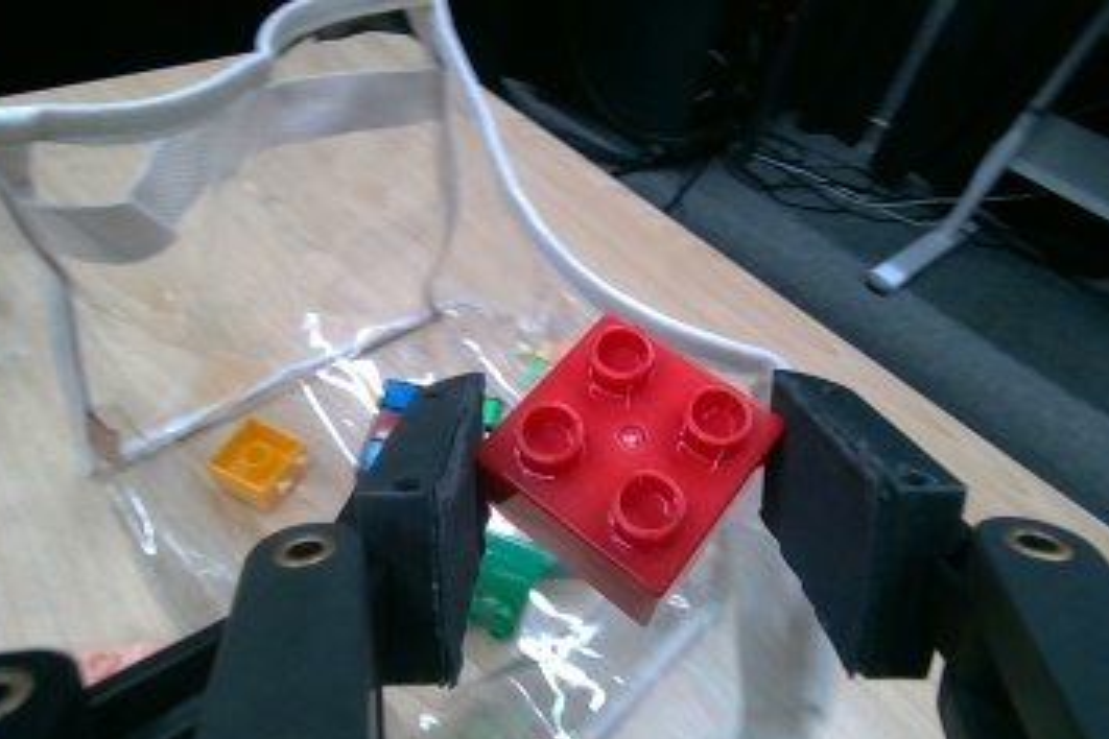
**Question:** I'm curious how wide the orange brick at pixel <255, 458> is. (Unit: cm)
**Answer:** Just about 3.7 cm.

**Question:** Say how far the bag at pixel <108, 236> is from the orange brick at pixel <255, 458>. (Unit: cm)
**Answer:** About 14.5 cm.

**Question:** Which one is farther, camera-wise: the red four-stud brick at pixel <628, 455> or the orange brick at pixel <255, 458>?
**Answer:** The orange brick sits farther back.

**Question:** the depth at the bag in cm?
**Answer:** Its depth is about 20.2 cm.

